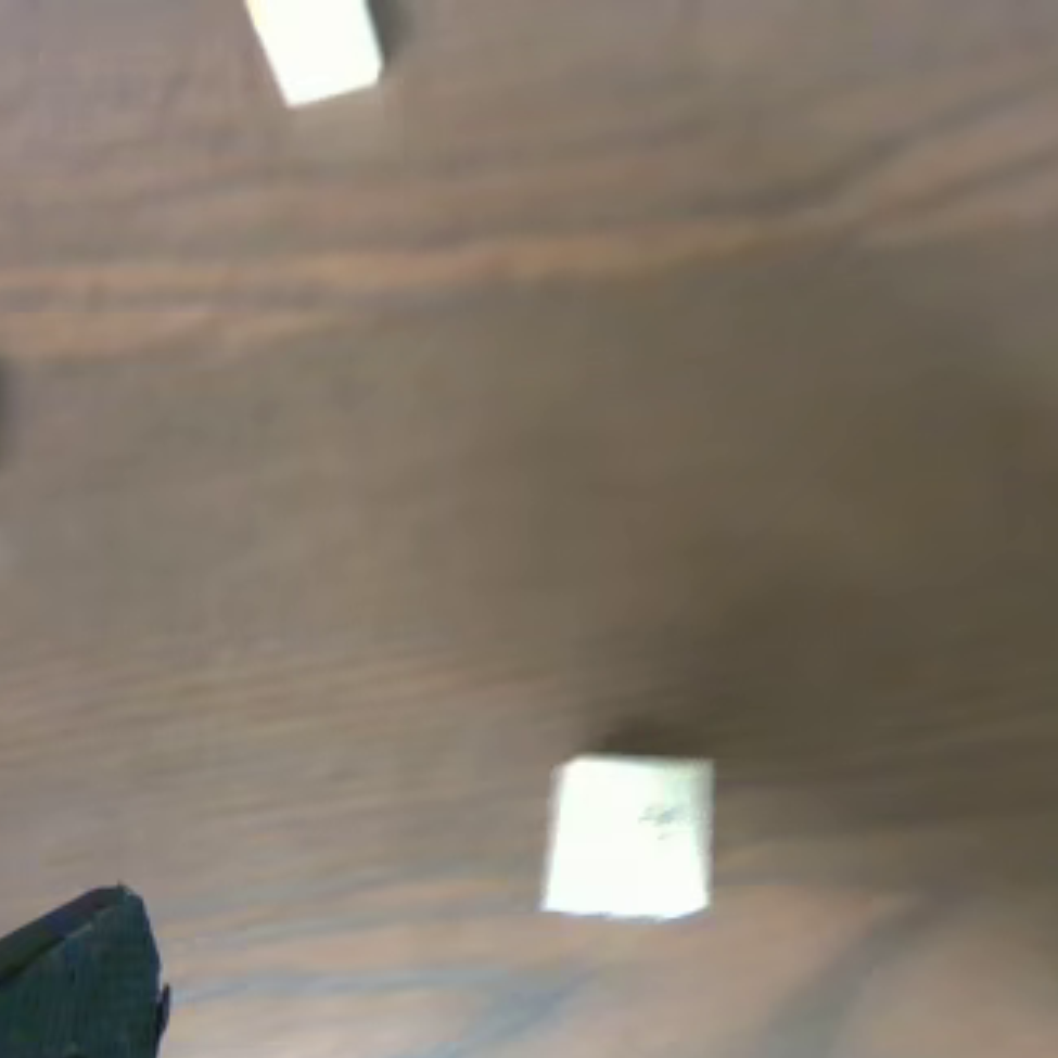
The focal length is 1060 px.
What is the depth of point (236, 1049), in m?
0.230
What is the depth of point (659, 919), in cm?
24.0
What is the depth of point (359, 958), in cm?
23.7
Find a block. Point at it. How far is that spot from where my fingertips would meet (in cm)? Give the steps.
Where the fingertips would meet: at (652, 969), depth: about 9.5 cm
Block: at (633, 815), depth: about 21.8 cm
Forward = object depth - fingertip depth = 21.8 - 9.5 = 12.3 cm
Right of the fingertips: about -0.4 cm
Down from the fingertips: about 1.4 cm
Total distance = sqrt(forward^2 + right^2 + down^2) = sqrt(12.3^2 + (-0.4)^2 + 1.4^2) = 12.4 cm
